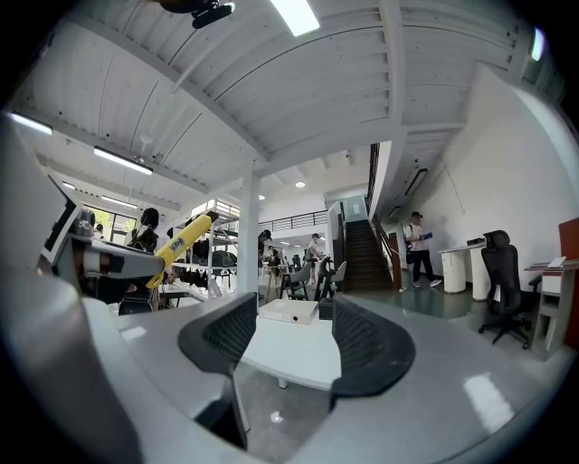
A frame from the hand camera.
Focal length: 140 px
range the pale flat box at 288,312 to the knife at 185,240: 69 cm.
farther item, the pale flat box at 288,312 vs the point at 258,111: The point at 258,111.
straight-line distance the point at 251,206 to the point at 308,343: 202 cm.
